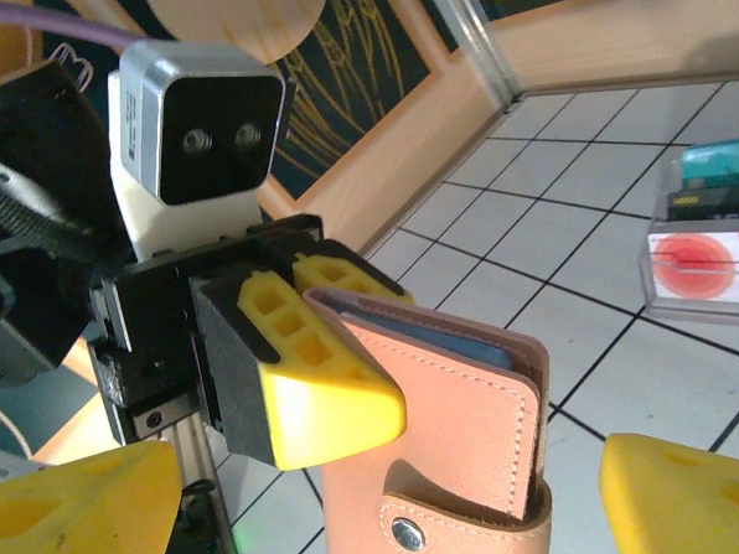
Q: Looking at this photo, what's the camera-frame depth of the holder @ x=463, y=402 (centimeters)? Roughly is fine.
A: ~11 centimeters.
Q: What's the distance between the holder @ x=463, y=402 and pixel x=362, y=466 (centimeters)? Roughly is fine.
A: ~4 centimeters.
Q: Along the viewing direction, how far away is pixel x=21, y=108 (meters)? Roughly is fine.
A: ~0.18 meters.
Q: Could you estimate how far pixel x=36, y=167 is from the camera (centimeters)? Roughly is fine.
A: ~19 centimeters.
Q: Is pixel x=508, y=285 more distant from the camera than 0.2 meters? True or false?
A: True.
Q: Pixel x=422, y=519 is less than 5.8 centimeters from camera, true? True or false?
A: False.
